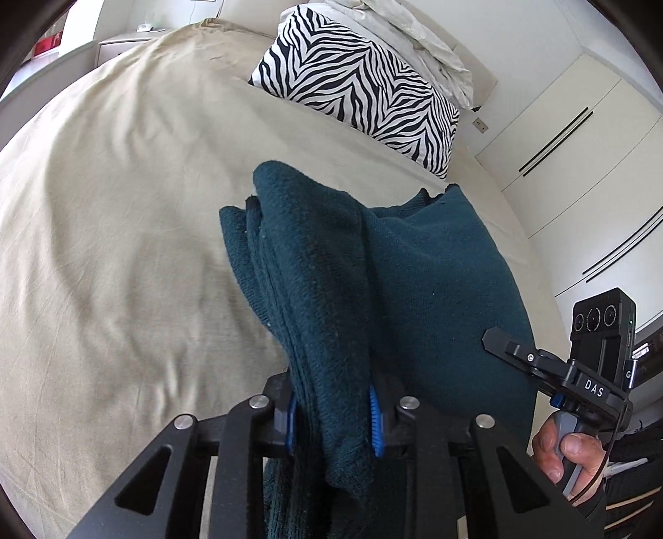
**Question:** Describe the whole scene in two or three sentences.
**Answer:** A hand-held gripper is holding a folded dark teal cloth above a bed with a beige cover. A black-and-white zebra-patterned pillow lies at the head of the bed, with pale crumpled bedding behind it. White cabinets with long dark handles stand to the right, and another gripper-like device is held in a hand in the lower right.

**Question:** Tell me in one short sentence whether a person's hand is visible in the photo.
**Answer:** Yes, part of a hand is visible at the right side.

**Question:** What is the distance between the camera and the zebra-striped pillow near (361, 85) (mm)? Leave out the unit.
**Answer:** 450

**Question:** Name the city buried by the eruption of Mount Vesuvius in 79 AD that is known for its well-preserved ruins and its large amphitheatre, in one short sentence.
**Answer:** The city was Pompeii.

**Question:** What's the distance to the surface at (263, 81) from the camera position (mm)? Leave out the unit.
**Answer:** 414

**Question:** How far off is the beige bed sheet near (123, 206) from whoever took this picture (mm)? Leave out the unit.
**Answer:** 158

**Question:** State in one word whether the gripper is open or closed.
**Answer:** Closed

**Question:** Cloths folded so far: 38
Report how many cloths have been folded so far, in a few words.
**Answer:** 38 cloths

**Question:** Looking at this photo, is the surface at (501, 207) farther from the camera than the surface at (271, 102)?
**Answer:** yes

